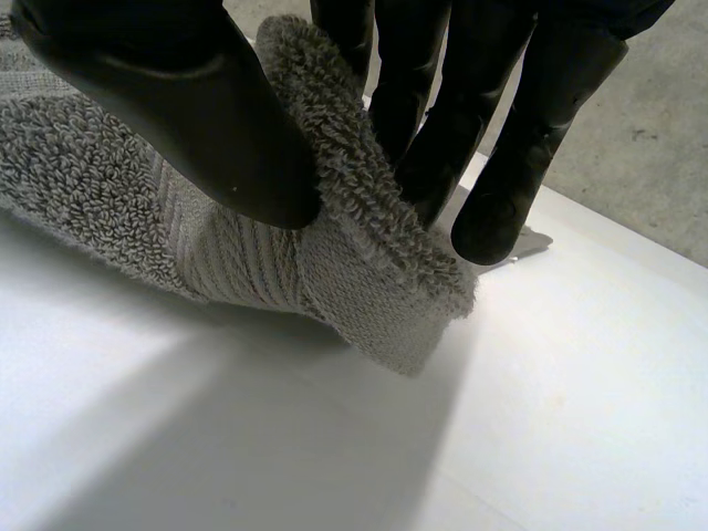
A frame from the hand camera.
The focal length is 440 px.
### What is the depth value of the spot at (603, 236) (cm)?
The z-distance from the camera to the spot at (603, 236) is 50.7cm.

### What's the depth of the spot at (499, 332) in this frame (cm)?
The spot at (499, 332) appears at a camera distance of 21.9cm.

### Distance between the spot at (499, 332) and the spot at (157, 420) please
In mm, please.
The spot at (157, 420) lies at a distance from the spot at (499, 332) of about 162mm.

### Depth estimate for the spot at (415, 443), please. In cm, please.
The spot at (415, 443) appears at a camera distance of 14.7cm.

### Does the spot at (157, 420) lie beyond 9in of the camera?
no

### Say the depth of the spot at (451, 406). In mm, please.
Relative to the camera, the spot at (451, 406) sits at a depth of 166mm.

